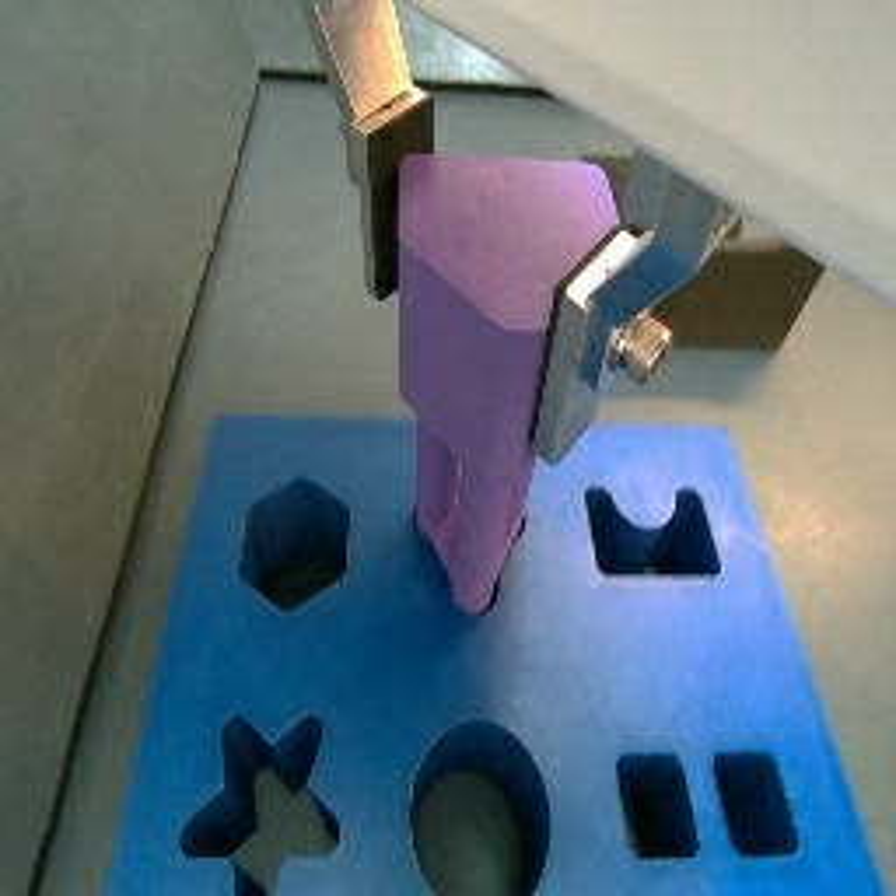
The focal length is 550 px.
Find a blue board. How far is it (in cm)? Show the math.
Location: (638, 691)
Opposite edges: (162, 656), (803, 656)
Size in pixels = 803 - 162 = 641 px
Actual size ≈ 22.6 cm
Depth = focal length × actual size / size in pixels = 550 × 22.6 / 641 = 19.4 cm
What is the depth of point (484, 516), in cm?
16.1
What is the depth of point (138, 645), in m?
0.233
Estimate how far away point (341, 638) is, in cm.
19.0
